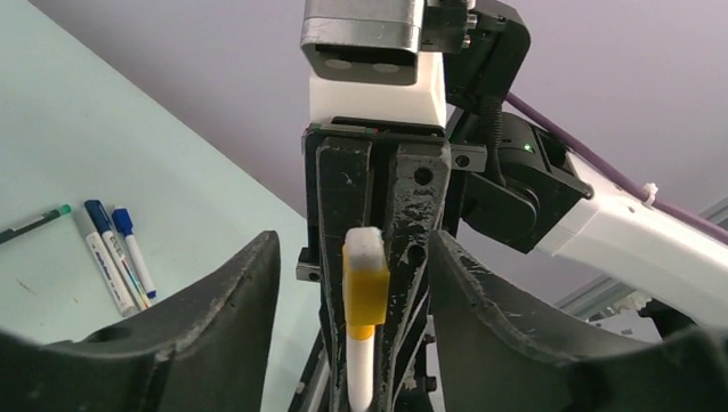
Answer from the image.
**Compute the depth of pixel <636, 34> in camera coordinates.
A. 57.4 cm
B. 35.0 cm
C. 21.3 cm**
A

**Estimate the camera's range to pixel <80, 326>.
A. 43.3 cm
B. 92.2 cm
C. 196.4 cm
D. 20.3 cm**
A

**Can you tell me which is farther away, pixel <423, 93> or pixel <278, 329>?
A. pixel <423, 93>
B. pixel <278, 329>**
B

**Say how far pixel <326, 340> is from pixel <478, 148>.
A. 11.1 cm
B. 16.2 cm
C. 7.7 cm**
A

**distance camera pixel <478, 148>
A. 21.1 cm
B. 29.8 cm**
A

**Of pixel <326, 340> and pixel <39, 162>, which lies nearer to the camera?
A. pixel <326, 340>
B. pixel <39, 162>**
A

